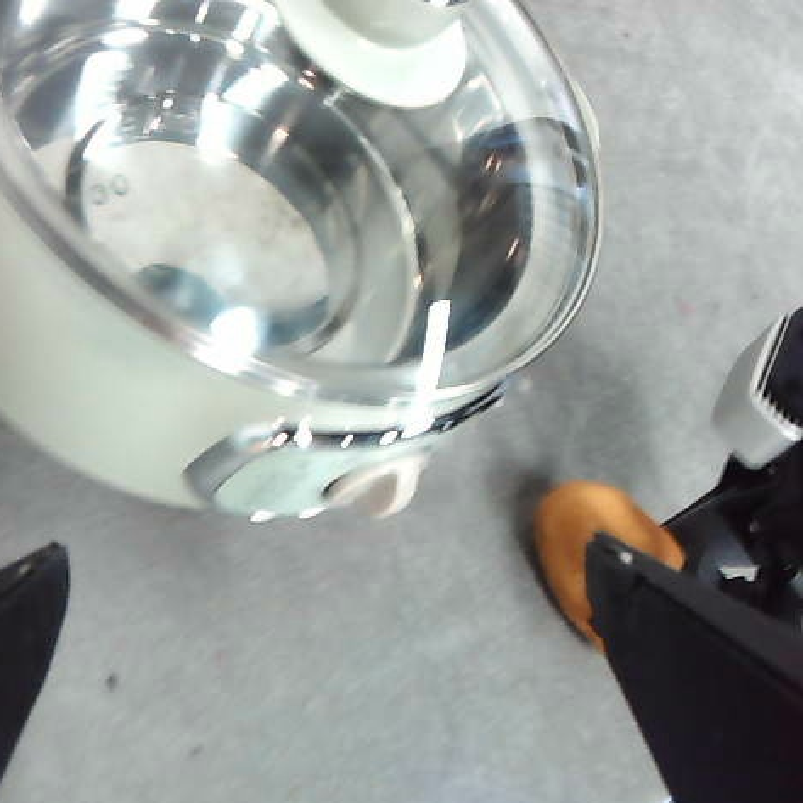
[INFO] the pot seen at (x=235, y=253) lateral side vs the fingertips: left
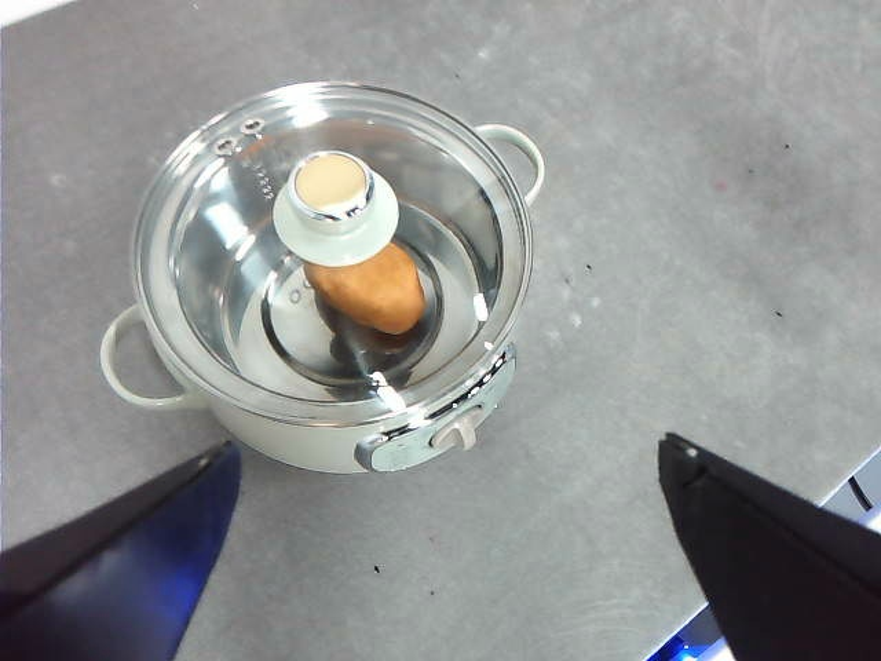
[INFO] the pot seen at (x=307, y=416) lateral side vs the fingertips: left
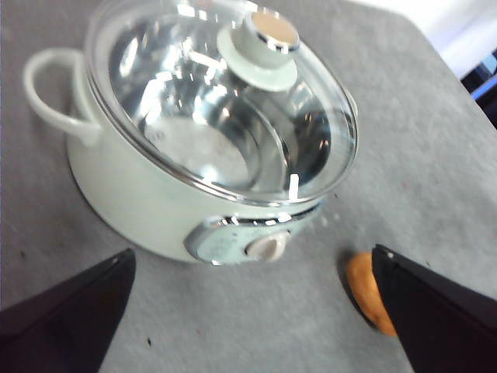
[INFO] the pot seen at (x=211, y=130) lateral side vs the fingertips: left
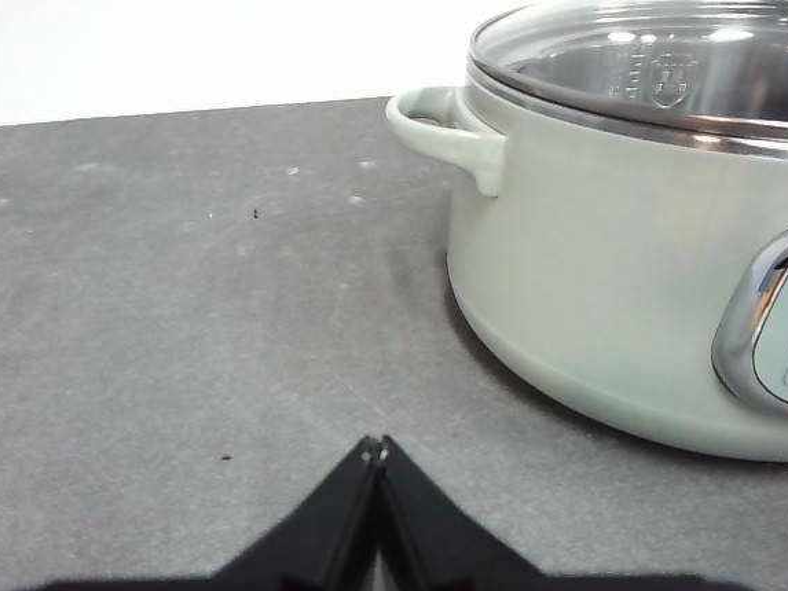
[INFO] the lid lateral side vs the fingertips: right
